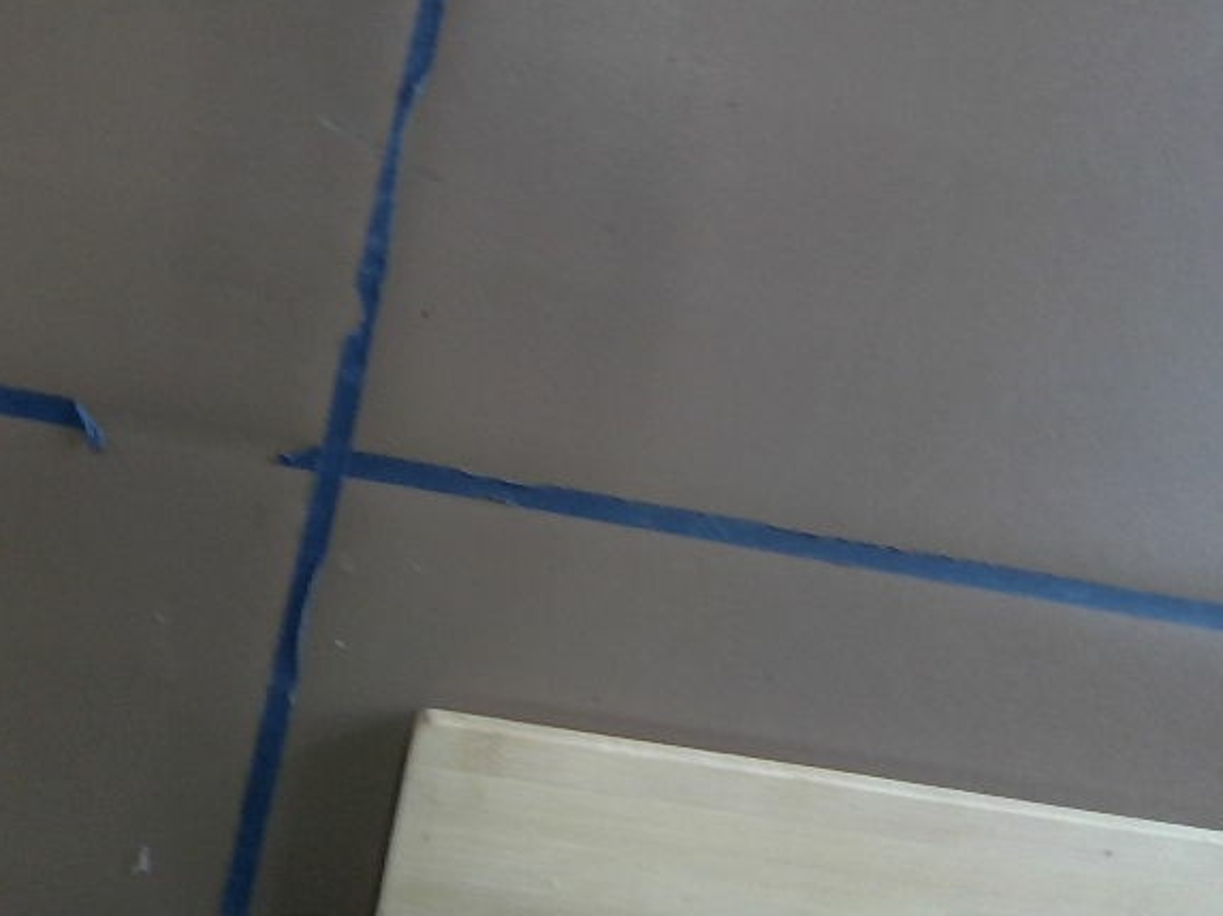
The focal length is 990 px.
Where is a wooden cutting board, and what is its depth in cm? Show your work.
Position in the image: (523, 820)
Edges: (398, 813), (1100, 813)
Size in the image = 1100 - 398 = 702 px
Real size: about 25.6 cm
Depth = focal length * real size / size in the image = 990 * 25.6 / 702 = 36.1 cm
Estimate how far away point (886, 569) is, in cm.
36.6
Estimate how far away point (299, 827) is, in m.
0.342
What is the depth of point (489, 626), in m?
0.351
